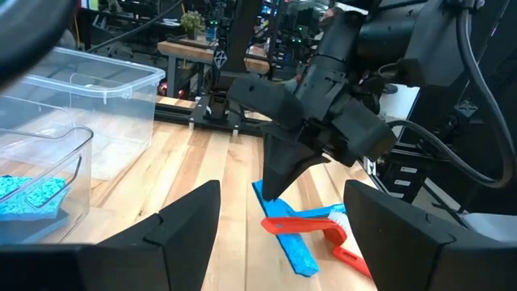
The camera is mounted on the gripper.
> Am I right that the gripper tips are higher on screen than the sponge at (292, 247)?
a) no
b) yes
b
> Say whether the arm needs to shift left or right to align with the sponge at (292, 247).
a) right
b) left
a
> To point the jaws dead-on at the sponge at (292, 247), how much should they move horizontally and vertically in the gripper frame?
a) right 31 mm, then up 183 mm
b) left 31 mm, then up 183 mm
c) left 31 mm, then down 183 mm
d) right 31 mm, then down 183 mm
d
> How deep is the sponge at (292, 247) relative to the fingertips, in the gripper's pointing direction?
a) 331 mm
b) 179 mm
b
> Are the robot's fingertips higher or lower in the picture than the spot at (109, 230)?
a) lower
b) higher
b
